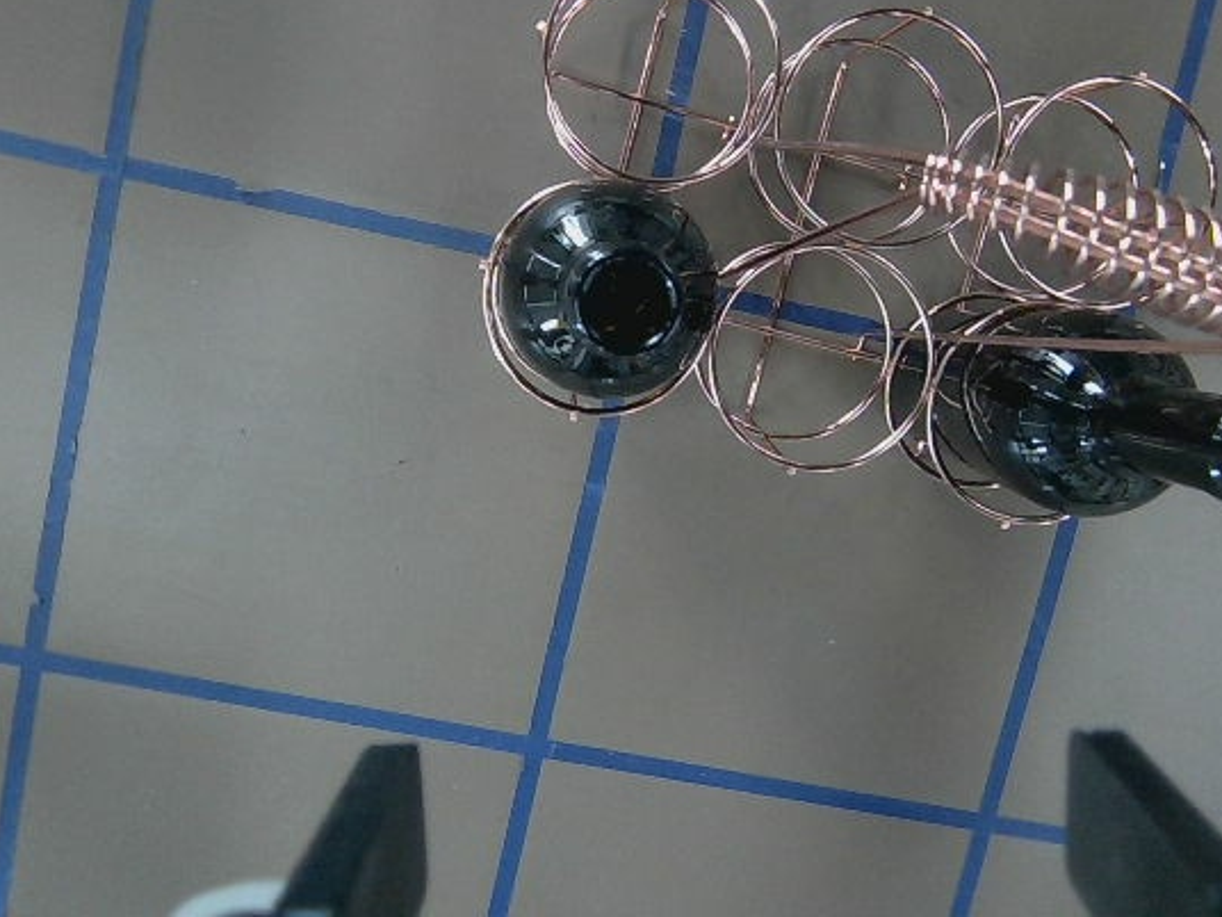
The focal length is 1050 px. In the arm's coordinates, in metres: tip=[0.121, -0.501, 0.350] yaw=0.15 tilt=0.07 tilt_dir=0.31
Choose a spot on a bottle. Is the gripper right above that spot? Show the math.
Bottle: at (605, 299)
Where the gripper would land: (638, 431)
Gap right in the picture ≈ -0.018 m
Gap up in the picture ≈ 0.068 m
Picture right, in the arm's axes = (cos(yaw), sin(yaw)) = (cos(0.15), sin(0.15)) = (0.989, 0.149)
Picture up, in the arm's axes = (-sin(yaw), cos(yaw)) = (-0.149, 0.989)
Move = gap right * picture right + gap up * picture up = -0.018 * (0.989, 0.149) + 0.068 * (-0.149, 0.989) = (-0.028, 0.065) m
Target = tip + move = (0.121, -0.501) + (-0.028, 0.065) = (0.093, -0.436) m
Distance to move = sqrt((-0.028)^2 + 0.065^2) = 0.071 m
Lined up (within 0.02 m)? 0.071 >= 0.02, so no
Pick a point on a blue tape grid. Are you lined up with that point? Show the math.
Blue tape grid: at (115, 165)
Where the gripper would land: (638, 431)
Gap right in the picture ≈ -0.234 m
Gap up in the picture ≈ 0.129 m
Picture right, in the arm's axes = (cos(yaw), sin(yaw)) = (cos(0.15), sin(0.15)) = (0.989, 0.149)
Picture up, in the arm's axes = (-sin(yaw), cos(yaw)) = (-0.149, 0.989)
Move = gap right * picture right + gap up * picture up = -0.234 * (0.989, 0.149) + 0.129 * (-0.149, 0.989) = (-0.251, 0.093) m
Target = tip + move = (0.121, -0.501) + (-0.251, 0.093) = (-0.130, -0.408) m
Distance to move = sqrt((-0.251)^2 + 0.093^2) = 0.268 m
Lined up (within 0.02 m)? 0.268 >= 0.02, so no
